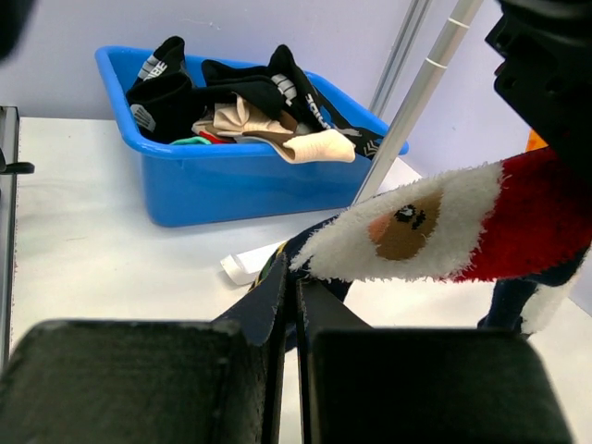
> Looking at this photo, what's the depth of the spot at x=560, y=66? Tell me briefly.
It's about 8.0cm away.
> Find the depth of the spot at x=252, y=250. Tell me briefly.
Its depth is about 44.8cm.
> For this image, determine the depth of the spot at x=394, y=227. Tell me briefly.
I'd estimate 11.3cm.
